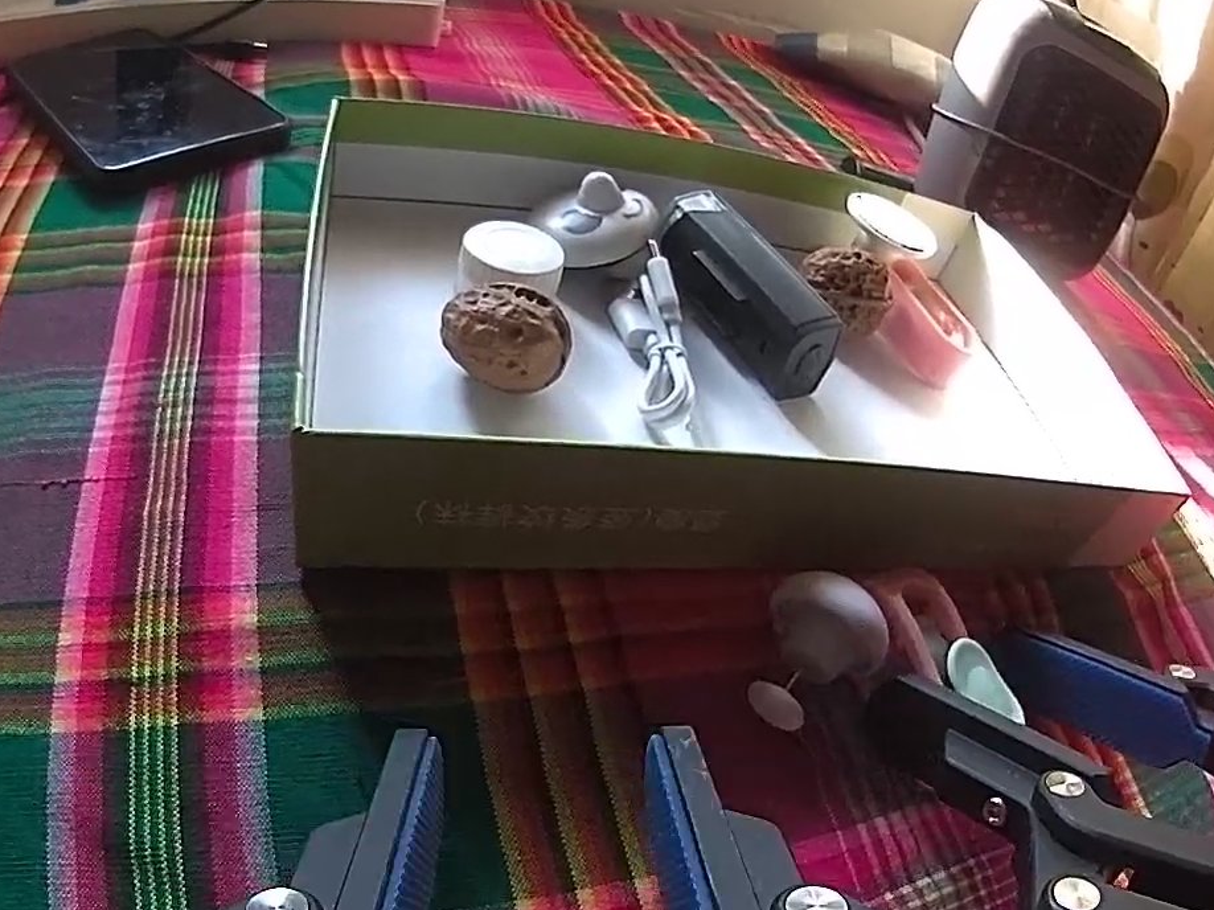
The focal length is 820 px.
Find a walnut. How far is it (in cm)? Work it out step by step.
Position in the image: (509, 335)
Opposite edges: (441, 337), (570, 337)
Size in the image = 570 − 441 = 129 px
Physical size ≈ 2.9 cm
Distance from the camera = focal length × physical size / size in the image = 820 × 2.9 / 129 = 18.4 cm
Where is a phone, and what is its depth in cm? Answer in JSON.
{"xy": [134, 107], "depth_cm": 24.4}
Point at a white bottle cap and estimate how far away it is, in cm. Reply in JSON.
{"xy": [501, 251], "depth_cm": 19.7}
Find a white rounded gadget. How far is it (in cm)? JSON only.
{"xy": [605, 228], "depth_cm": 21.4}
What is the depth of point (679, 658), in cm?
15.7
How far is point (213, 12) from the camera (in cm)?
31.0
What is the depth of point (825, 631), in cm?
14.4
